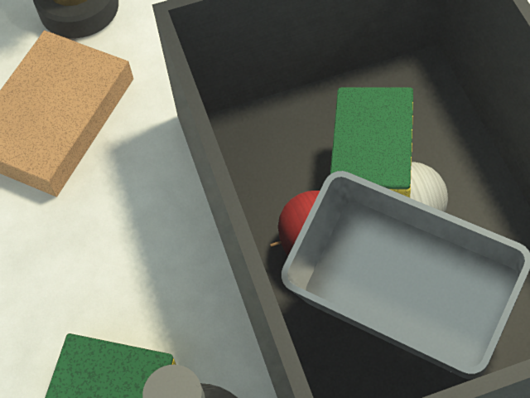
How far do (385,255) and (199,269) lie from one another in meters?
0.182

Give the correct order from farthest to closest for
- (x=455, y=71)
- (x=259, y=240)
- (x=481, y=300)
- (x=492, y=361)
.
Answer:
(x=455, y=71)
(x=259, y=240)
(x=492, y=361)
(x=481, y=300)

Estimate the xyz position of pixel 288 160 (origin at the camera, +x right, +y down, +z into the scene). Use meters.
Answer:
(0.024, -0.038, 0.830)

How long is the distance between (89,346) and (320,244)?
0.216 m

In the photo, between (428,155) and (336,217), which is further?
(428,155)

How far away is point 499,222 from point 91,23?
1.560ft

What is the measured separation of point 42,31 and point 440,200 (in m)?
0.481

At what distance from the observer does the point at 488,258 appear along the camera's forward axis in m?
0.679

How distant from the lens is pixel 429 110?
852 millimetres

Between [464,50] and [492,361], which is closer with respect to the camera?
[492,361]

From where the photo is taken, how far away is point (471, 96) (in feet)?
2.781

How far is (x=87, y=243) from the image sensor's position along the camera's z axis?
2.616 feet

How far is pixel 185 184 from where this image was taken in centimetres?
82.4

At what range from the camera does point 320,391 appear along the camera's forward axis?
71.8 centimetres

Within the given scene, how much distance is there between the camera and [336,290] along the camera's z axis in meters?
0.701

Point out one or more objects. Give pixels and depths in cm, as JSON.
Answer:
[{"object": "box", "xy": [56, 109], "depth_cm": 83.3}]

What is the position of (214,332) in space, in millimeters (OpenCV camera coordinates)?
(-46, 120, 750)

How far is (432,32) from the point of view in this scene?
870mm
